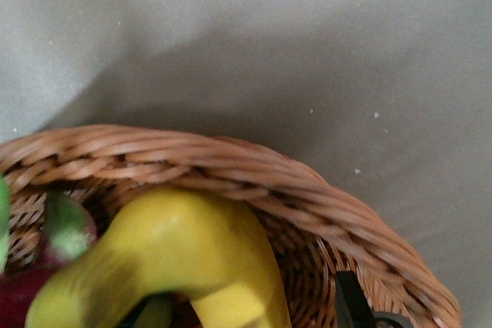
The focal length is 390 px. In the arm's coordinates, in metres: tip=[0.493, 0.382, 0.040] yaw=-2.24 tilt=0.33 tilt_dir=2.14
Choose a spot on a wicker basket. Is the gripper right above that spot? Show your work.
Wicker basket: at (257, 170)
Going straight down, the gripper lands at: (252, 288)
Gap right in the image ≈ 0.007 m
Gap up in the image ≈ 0.069 m
Image right, in the arm's axes = (cos(yaw), sin(yaw)) = (cos(-2.24), sin(-2.24)) = (-0.620, -0.784)
Image up, in the arm's axes = (-sin(yaw), cos(yaw)) = (0.784, -0.620)
Move = gap right * image right + gap up * image up = 0.007 * (-0.620, -0.784) + 0.069 * (0.784, -0.620) = (0.050, -0.048) m
Target = tip + move = (0.493, 0.382) + (0.050, -0.048) = (0.543, 0.334) m
Distance to move = sqrt(0.050^2 + (-0.048)^2) = 0.069 m
Lined up (within 0.02 m)? 0.069 >= 0.02, so no
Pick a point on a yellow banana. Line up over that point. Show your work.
Yellow banana: at (227, 277)
Going straight down, the gripper lands at: (252, 288)
Gap right in the image ≈ -0.005 m
Gap up in the image ≈ 0.024 m
Image right, in the arm's axes = (cos(yaw), sin(yaw)) = (cos(-2.24), sin(-2.24)) = (-0.620, -0.784)
Image up, in the arm's axes = (-sin(yaw), cos(yaw)) = (0.784, -0.620)
Move = gap right * image right + gap up * image up = -0.005 * (-0.620, -0.784) + 0.024 * (0.784, -0.620) = (0.022, -0.011) m
Target = tip + move = (0.493, 0.382) + (0.022, -0.011) = (0.515, 0.371) m
Distance to move = sqrt(0.022^2 + (-0.011)^2) = 0.025 m
Lined up before the move (within 0.02 m)? 0.025 >= 0.02, so no
